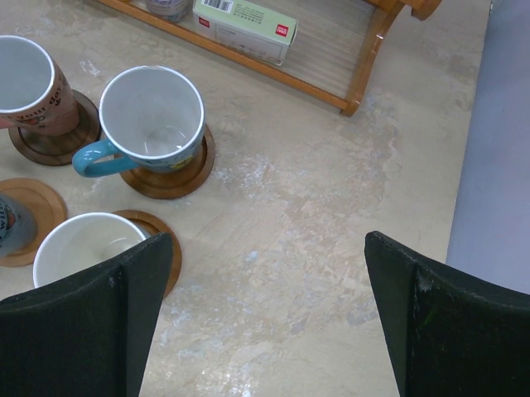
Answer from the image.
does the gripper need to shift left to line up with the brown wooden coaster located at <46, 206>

yes

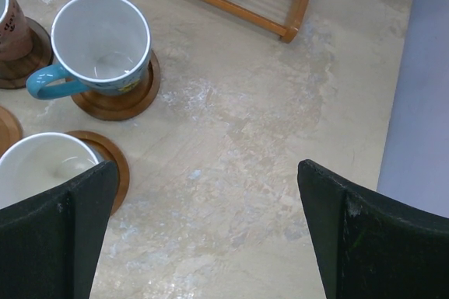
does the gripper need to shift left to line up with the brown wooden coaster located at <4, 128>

yes

